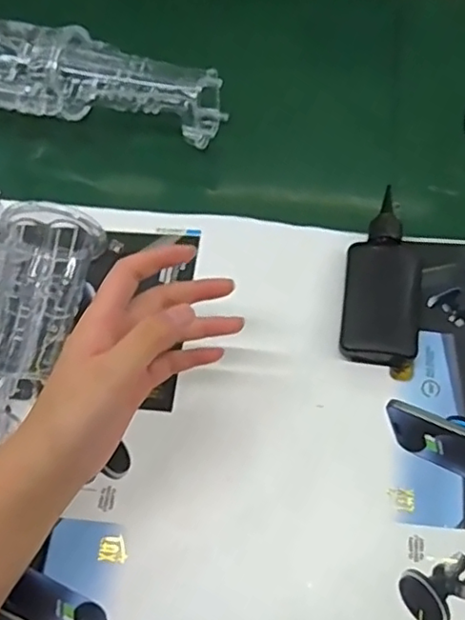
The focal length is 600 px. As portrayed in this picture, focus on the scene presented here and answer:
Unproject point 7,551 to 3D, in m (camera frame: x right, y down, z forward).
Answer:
(-0.119, 0.128, 0.323)

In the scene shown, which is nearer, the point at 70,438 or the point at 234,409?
the point at 70,438

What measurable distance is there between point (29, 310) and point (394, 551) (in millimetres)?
290

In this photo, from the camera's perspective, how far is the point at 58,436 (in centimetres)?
30.9

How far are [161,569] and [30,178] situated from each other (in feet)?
1.16

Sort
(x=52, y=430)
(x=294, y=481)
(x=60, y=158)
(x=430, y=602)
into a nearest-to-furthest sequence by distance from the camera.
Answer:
(x=52, y=430) < (x=430, y=602) < (x=294, y=481) < (x=60, y=158)

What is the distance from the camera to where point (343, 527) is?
389 mm

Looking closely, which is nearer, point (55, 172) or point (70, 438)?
point (70, 438)

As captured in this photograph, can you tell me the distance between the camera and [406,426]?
407mm

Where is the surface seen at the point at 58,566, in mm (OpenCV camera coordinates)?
(-109, 162, 382)

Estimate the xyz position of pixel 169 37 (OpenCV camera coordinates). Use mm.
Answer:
(-65, -284, 656)

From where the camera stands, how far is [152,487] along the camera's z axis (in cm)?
40.4

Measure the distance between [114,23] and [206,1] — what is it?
101mm

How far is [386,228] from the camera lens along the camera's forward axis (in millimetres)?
458

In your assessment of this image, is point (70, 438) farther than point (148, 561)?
No

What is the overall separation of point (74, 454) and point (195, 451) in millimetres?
110

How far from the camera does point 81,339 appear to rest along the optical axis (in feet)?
1.08

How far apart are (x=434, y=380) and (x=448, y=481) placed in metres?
0.07

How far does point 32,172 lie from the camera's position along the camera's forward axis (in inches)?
21.64

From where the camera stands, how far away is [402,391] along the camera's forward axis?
0.42 m

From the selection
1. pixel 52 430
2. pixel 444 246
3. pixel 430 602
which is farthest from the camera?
pixel 444 246

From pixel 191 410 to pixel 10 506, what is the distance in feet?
0.46

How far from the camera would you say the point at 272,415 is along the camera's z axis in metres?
0.41
